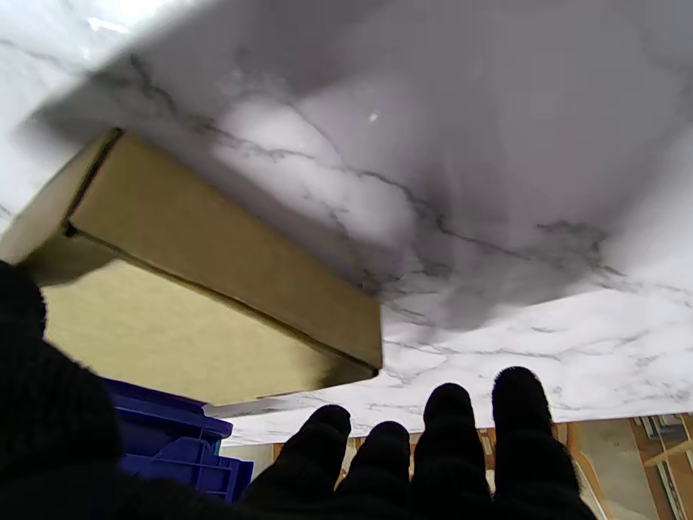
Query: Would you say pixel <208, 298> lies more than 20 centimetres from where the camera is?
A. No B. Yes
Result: A
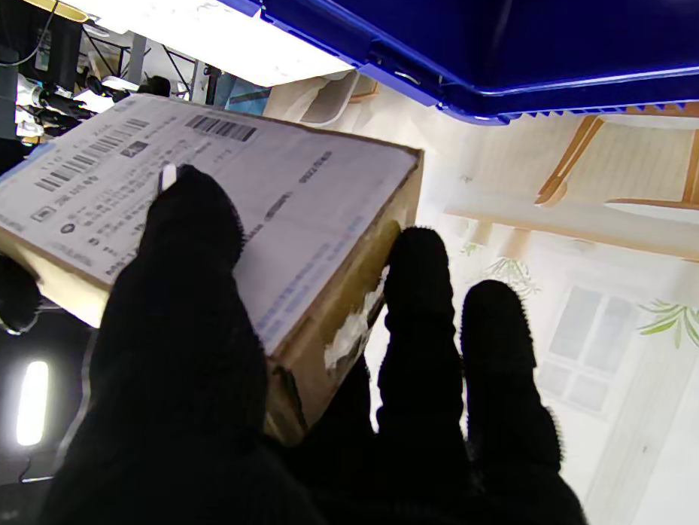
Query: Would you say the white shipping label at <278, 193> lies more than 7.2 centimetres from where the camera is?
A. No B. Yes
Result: B
